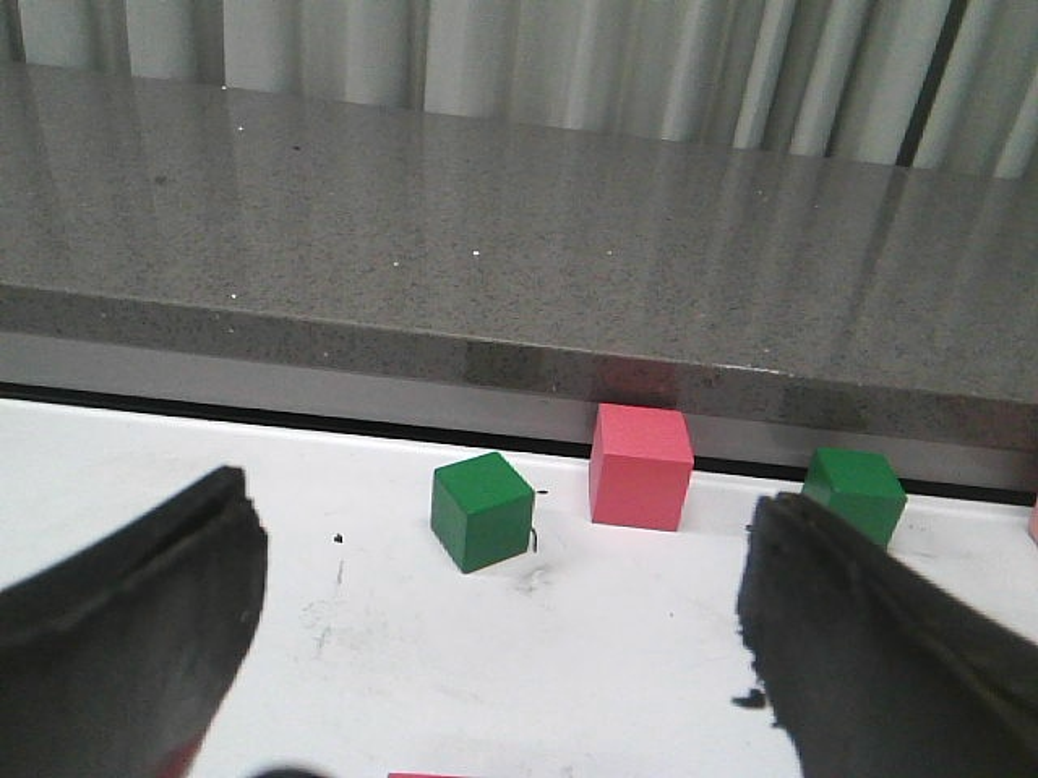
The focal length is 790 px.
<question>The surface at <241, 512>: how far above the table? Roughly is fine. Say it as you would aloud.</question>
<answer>Thirty centimetres</answer>
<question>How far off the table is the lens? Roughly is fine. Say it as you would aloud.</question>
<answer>Thirty-seven centimetres</answer>
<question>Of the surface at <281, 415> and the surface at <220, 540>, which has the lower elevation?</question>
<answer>The surface at <281, 415></answer>
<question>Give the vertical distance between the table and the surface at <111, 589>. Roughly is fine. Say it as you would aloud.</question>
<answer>Thirty-one centimetres</answer>
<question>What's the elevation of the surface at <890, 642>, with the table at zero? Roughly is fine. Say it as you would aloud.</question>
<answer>Thirty-one centimetres</answer>
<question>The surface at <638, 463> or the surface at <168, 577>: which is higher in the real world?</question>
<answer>The surface at <168, 577></answer>
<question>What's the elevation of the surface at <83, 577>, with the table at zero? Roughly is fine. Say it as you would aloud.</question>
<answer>Thirty-one centimetres</answer>
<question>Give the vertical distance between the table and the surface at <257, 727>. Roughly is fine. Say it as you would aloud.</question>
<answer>Zero centimetres</answer>
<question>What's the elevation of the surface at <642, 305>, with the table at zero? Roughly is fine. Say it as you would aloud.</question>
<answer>Nine centimetres</answer>
